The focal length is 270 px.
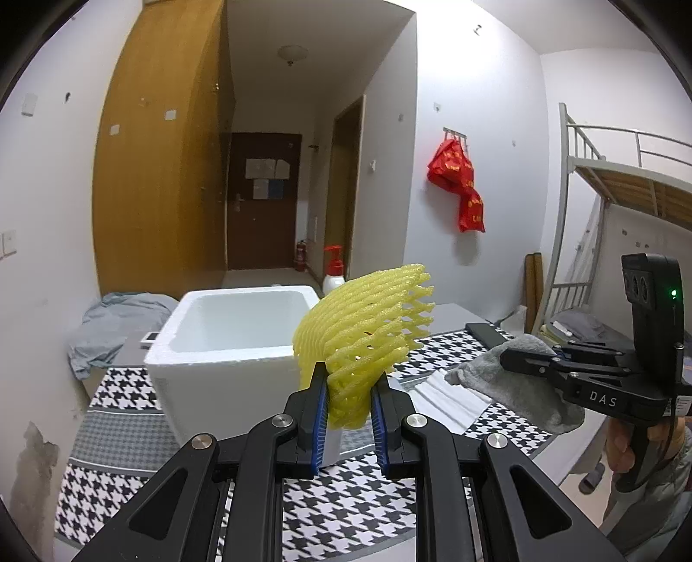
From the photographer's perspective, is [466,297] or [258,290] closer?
[258,290]

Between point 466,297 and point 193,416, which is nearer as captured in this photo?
point 193,416

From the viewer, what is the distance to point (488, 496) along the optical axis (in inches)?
1.96

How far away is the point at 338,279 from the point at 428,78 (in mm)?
1602

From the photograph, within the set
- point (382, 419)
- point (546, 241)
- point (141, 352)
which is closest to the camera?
point (382, 419)

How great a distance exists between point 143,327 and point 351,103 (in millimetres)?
2461

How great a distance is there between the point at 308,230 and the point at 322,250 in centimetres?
85.4

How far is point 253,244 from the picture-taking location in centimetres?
371.0

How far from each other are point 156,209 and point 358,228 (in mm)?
1531

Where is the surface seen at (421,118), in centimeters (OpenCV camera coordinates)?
(43.6, -107.9, 126.5)

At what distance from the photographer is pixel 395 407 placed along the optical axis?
8.7cm

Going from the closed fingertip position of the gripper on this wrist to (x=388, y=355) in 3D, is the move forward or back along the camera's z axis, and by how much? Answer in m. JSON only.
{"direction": "back", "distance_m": 0.030}

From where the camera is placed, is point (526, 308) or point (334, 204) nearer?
point (526, 308)

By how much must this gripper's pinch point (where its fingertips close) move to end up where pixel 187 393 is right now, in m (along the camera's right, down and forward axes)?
(-0.130, 0.040, 0.046)

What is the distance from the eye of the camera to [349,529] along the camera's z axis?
0.621 ft

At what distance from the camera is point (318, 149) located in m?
3.165

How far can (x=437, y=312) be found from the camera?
0.740 metres

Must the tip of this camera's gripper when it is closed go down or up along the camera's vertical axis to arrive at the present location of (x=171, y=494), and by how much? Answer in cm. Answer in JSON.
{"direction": "down", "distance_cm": 1.8}

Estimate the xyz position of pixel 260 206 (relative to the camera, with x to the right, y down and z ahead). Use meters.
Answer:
(-1.272, -1.363, 3.549)

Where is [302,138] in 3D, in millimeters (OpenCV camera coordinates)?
(-680, -2388, 3356)

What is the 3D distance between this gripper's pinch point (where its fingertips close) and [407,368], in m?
0.368

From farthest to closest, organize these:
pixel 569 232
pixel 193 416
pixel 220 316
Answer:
pixel 569 232 → pixel 220 316 → pixel 193 416

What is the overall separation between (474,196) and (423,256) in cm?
53.0

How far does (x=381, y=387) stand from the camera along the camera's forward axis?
3.87 inches

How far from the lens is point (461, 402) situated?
0.372 m

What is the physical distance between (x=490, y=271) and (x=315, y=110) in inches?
132.60

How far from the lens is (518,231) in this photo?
185.5cm
